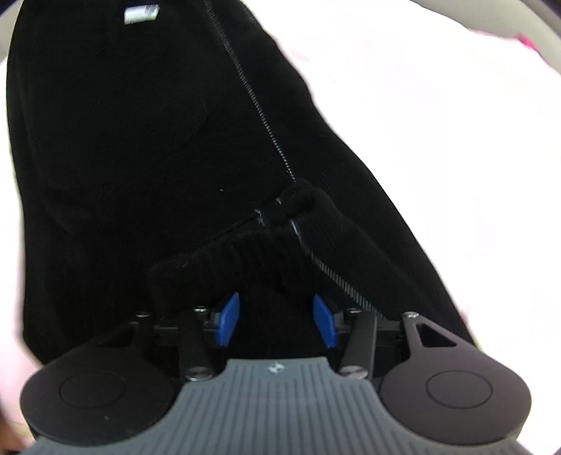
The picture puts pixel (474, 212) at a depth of 21.9cm.
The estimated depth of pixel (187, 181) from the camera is 16.1cm.
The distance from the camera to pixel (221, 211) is 15.7cm.
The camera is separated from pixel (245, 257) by 14.8cm.
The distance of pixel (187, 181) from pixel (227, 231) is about 4.4cm.
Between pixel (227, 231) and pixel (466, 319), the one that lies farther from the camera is pixel (466, 319).
